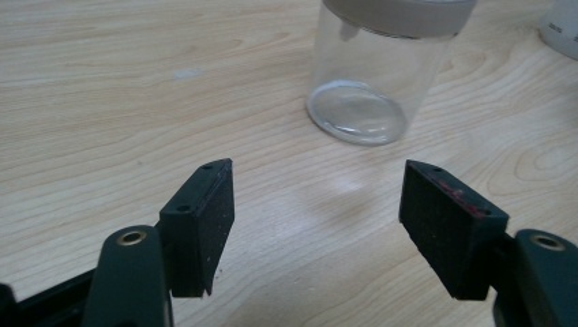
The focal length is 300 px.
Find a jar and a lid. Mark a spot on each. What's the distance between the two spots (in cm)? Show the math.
Jar: pixel (383, 37), depth: about 14.7 cm
Lid: pixel (411, 18), depth: about 13.7 cm
Offset in the image plane: about 1.1 cm
Depth offset = 14.7 - 13.7 = 1.0 cm
Distance = sqrt(offset in the image plane^2 + depth offset^2) = sqrt(1.1^2 + 1.0^2) = 1.5 cm
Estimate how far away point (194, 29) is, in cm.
27.8
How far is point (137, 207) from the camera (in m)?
0.150
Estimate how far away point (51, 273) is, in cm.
12.6
